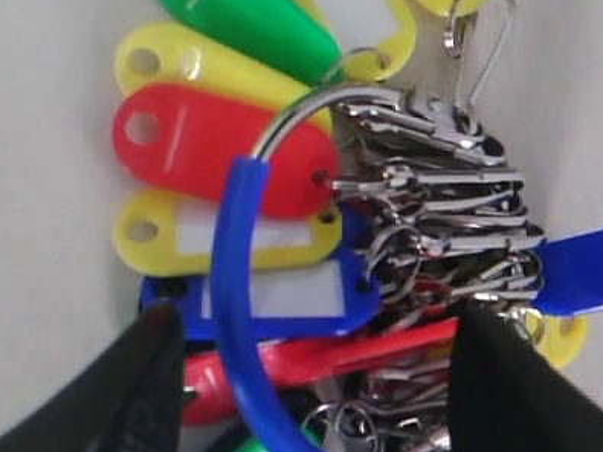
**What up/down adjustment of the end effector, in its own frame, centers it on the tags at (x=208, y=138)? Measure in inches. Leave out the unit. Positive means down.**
-0.9

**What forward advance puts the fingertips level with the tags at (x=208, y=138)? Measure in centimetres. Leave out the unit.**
4.6

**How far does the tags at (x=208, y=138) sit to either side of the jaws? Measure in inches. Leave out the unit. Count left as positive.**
+0.9

